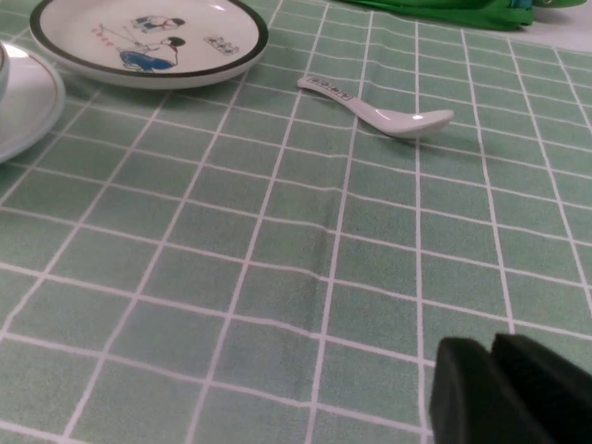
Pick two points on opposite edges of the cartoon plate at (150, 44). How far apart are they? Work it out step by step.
True span ≈ 17.4 cm
Opposite edges: (38, 44), (266, 44)
Span in pixels = 266 − 38 = 228 px
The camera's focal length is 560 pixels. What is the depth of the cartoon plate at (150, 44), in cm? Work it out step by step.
Depth = focal length × true span ÷ span in pixels = 560 × 17.4 ÷ 228 = 42.7 cm
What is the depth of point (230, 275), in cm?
30.0
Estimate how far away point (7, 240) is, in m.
0.299
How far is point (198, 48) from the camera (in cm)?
47.6
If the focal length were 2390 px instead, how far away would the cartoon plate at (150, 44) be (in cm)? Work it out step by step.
Depth = focal length × true span ÷ span in pixels = 2390 × 17.4 ÷ 228 = 182.4 cm
